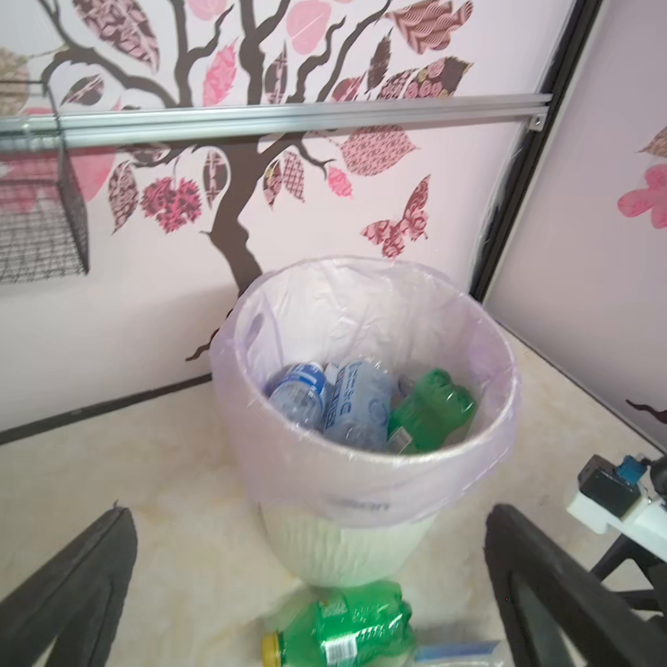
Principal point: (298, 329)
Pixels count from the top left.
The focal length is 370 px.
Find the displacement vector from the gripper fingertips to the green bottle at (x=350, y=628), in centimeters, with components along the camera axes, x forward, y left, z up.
(28.4, -4.6, -24.4)
